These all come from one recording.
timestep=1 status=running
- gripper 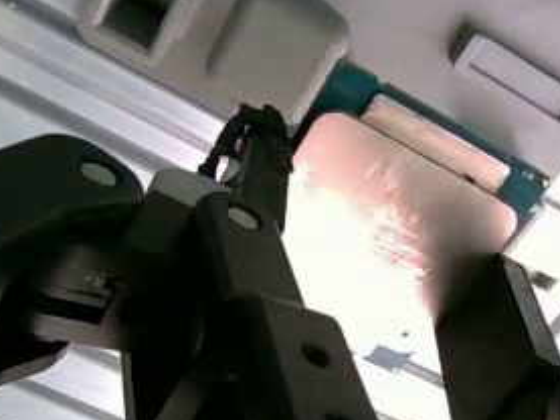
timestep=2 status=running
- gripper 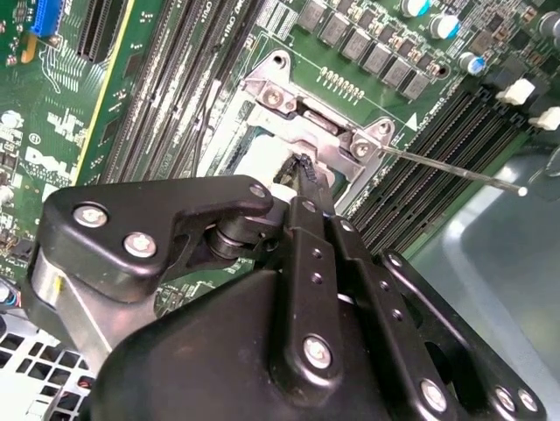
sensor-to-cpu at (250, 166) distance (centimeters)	16.4
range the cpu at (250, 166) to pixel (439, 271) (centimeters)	11.2
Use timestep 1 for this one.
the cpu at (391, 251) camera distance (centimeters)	14.8
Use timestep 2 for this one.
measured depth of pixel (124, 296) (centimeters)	6.9
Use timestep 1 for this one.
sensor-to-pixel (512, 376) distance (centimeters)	12.8
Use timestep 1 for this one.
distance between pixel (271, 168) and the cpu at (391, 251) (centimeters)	3.0
